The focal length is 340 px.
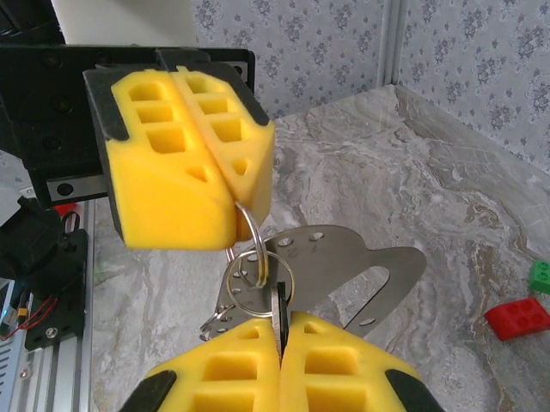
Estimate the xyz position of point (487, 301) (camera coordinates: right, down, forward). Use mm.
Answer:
(256, 115, 402)

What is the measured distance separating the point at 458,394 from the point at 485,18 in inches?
23.32

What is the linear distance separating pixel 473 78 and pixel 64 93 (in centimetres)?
71.5

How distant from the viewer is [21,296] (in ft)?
1.59

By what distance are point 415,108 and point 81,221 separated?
2.308ft

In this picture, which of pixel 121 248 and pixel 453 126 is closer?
pixel 121 248

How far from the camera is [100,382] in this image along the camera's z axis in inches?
15.37

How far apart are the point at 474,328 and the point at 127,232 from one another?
0.41 metres

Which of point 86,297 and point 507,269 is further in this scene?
point 86,297

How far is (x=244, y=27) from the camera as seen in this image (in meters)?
0.67

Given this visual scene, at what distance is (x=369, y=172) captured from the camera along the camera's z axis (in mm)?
594

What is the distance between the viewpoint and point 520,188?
1.719ft

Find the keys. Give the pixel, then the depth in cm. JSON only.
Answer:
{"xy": [278, 312], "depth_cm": 8.7}

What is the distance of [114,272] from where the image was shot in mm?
504

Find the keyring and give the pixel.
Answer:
[262,276]

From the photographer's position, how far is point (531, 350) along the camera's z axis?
0.36 meters

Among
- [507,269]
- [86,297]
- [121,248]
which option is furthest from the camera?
[121,248]

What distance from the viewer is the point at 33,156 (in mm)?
125

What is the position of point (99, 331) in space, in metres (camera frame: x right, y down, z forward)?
(-0.232, 0.165, 0.437)
